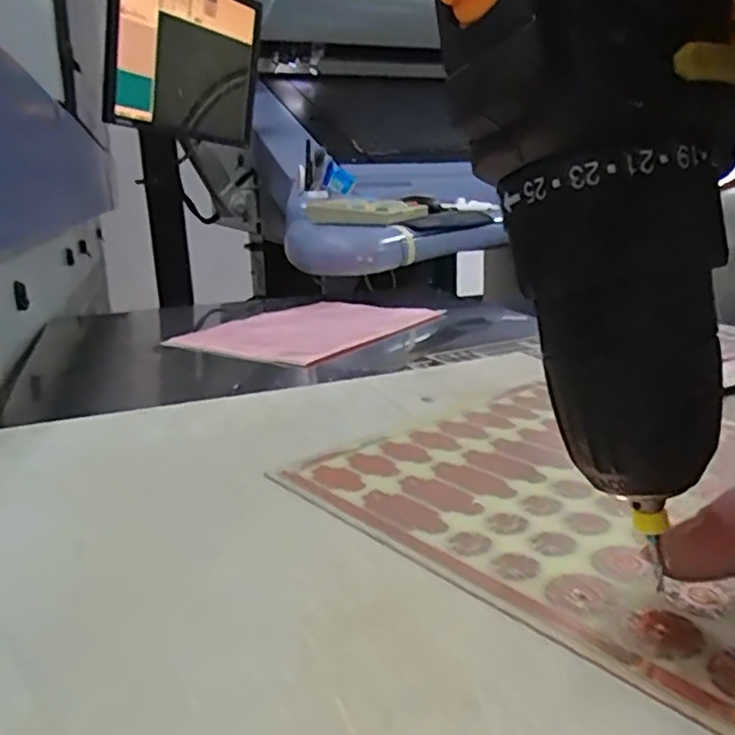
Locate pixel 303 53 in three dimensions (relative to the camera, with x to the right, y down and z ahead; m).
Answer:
(-0.180, -0.886, 1.888)

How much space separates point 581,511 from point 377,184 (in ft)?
4.069

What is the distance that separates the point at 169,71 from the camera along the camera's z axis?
51.68 inches

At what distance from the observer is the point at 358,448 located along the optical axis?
0.852 feet

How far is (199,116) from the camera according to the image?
139.8cm

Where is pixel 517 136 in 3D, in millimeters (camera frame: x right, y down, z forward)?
(30, -46, 133)

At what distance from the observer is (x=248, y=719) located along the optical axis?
0.429ft

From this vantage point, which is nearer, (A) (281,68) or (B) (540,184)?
(B) (540,184)

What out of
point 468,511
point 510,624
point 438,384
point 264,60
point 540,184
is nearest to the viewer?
point 540,184

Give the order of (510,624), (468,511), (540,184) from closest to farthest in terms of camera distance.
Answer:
(540,184) < (510,624) < (468,511)

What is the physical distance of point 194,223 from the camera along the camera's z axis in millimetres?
2082

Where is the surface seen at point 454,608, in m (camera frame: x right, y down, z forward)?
(0.021, 0.058, 0.163)

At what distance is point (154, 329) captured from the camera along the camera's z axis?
1.256 metres

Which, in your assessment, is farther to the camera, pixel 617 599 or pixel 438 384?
pixel 438 384

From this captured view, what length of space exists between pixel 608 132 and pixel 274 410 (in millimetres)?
221

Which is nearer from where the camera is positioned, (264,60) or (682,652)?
(682,652)

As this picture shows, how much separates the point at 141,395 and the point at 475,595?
46.68 inches

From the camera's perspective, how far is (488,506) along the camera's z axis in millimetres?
208

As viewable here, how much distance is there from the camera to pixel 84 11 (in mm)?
1869

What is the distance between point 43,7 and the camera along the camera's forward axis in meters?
0.891

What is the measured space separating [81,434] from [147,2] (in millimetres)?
1200

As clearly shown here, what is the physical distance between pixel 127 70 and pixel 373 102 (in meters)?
0.839

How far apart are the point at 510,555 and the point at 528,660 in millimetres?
37
